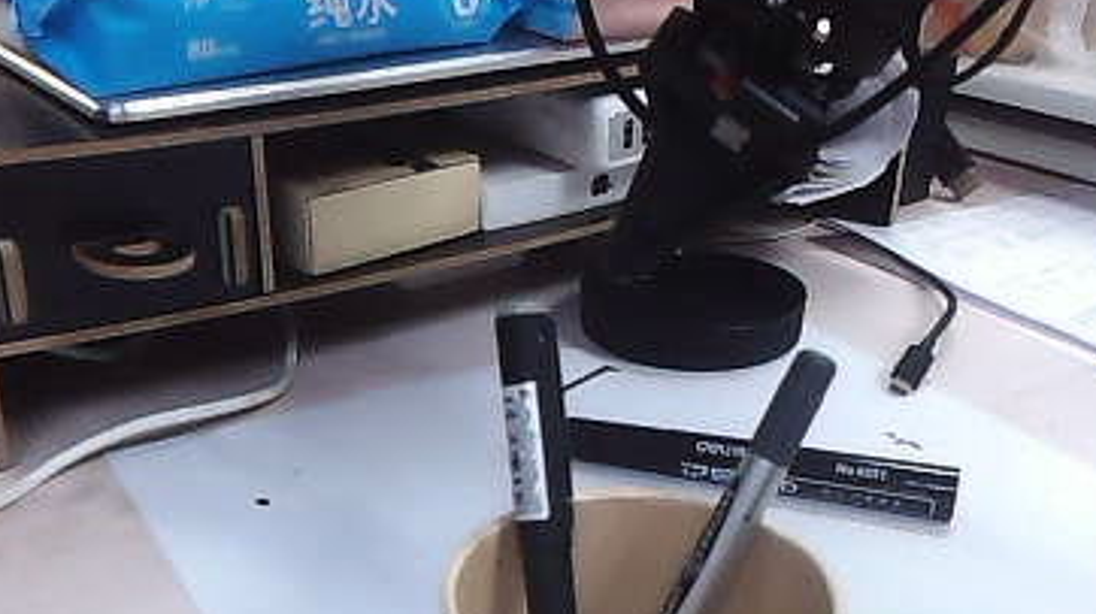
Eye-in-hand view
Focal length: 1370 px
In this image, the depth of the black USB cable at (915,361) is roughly 55.7 cm.
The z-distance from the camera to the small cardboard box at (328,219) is 52.5 cm.
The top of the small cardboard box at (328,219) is 7.4 cm above the work surface.
